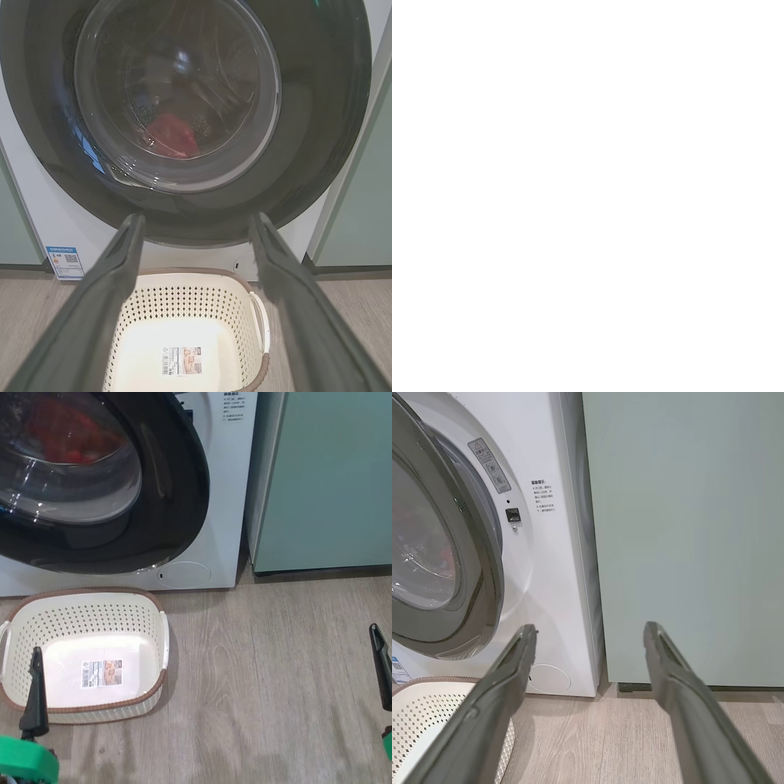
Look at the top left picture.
**Quick check: width of the clothes @ x=171, y=135 in m? Round it. Tell me briefly.**
To grasp the clothes @ x=171, y=135, the gripper must open about 0.06 m.

